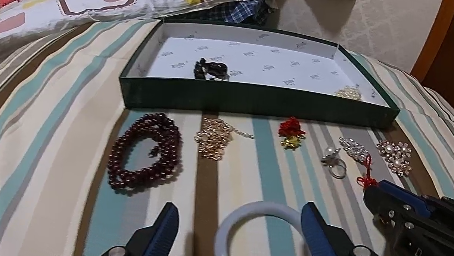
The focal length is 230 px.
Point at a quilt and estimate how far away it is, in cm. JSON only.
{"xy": [72, 1], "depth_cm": 45.6}
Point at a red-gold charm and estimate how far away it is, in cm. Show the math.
Position in the image: (291, 134)
Endpoints: (283, 122), (298, 147)
Size in pixels = √((298 − 283)² + (147 − 122)²) = 29 px
Actual size ≈ 2.8 cm
Distance = focal length × actual size ÷ size in pixels = 230 × 2.8 ÷ 29 = 22.2 cm
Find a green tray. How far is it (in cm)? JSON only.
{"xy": [225, 99], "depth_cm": 21.8}
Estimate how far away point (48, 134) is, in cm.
16.8
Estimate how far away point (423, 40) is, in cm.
62.0
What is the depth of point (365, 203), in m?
0.18
